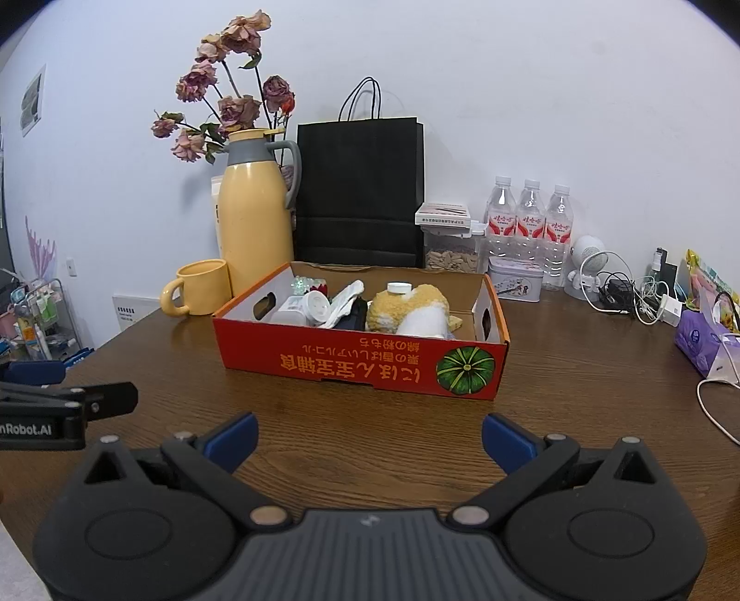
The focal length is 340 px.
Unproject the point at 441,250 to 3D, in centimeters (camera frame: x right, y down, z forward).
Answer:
(13.5, -15.7, 62.6)

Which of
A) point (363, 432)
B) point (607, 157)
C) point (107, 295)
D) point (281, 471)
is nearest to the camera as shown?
point (281, 471)

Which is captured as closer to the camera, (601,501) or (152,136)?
(601,501)

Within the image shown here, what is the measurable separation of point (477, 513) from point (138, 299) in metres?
1.39

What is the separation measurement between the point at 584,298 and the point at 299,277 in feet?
1.89

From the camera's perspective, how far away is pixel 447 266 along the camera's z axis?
62.9cm

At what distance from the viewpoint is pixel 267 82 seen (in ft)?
1.63

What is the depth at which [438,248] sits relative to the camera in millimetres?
628

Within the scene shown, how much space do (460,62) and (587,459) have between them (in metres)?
0.78

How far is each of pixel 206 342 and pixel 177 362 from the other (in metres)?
0.06

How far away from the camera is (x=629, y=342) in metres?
0.47

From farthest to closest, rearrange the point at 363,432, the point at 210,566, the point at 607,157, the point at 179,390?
the point at 607,157, the point at 179,390, the point at 363,432, the point at 210,566

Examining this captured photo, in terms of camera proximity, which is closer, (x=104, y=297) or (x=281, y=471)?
(x=281, y=471)

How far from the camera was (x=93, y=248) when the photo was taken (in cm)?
107.4

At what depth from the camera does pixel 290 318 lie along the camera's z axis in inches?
15.59

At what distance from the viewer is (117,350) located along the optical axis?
0.45 metres

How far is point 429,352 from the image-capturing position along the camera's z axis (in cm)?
33.7

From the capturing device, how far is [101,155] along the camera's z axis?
0.86 m

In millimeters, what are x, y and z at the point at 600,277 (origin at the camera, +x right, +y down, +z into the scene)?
(505, -123, 626)

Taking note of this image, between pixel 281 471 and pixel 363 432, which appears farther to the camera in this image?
pixel 363 432

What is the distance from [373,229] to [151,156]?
81.4 cm

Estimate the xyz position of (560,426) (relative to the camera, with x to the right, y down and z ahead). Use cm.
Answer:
(19.7, 9.6, 30.8)

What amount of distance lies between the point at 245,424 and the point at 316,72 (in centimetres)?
82.2
